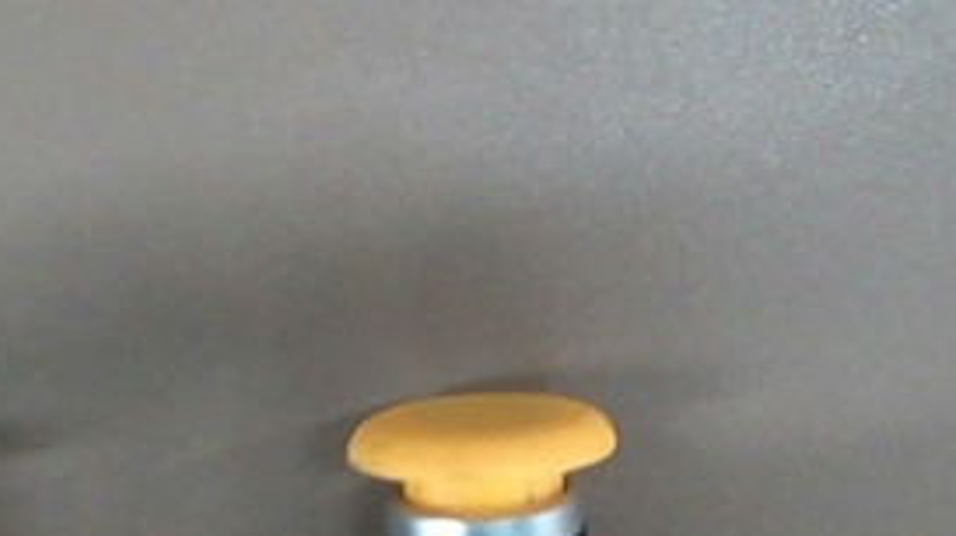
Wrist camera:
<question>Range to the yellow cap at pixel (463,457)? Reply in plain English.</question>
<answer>The distance between the camera and the yellow cap at pixel (463,457) comes out to 19.5 cm.</answer>
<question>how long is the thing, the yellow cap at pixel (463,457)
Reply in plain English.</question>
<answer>The actual length of the yellow cap at pixel (463,457) is close to 3.8 cm.</answer>
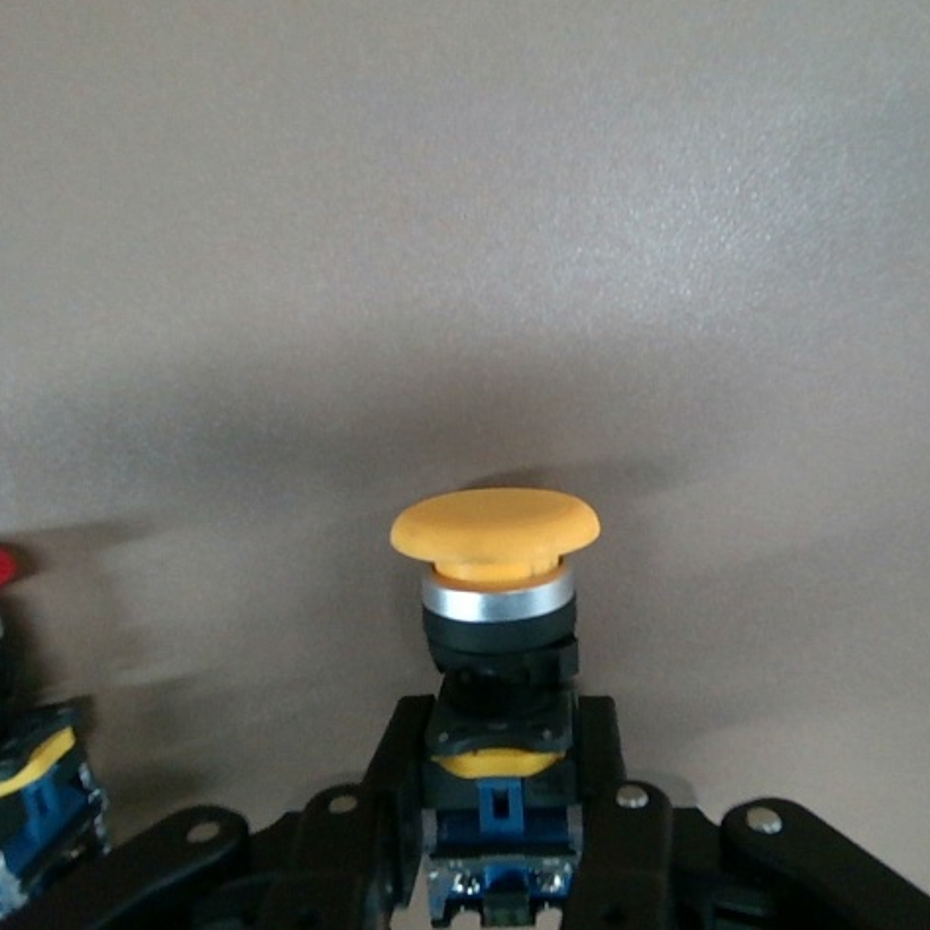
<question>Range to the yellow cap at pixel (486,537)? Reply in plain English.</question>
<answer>The distance between the camera and the yellow cap at pixel (486,537) comes out to 13.7 cm.</answer>
